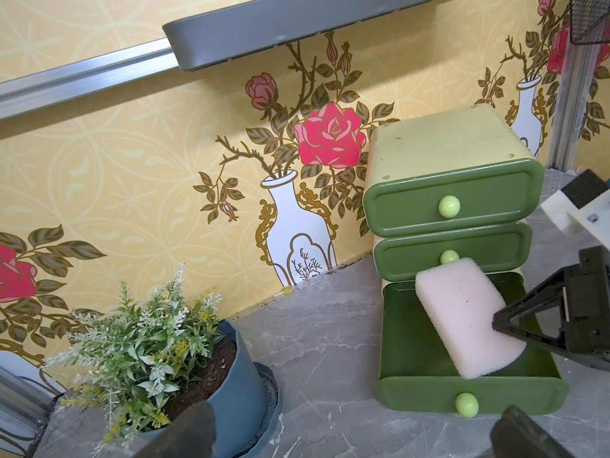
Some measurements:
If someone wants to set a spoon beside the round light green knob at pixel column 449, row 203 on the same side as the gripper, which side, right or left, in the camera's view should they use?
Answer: Left
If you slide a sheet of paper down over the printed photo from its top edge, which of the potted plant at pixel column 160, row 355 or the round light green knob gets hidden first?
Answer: The round light green knob
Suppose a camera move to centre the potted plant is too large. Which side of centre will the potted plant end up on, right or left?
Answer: Right
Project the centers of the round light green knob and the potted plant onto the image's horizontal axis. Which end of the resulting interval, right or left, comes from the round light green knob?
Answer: Right
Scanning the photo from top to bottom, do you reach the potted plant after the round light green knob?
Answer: Yes
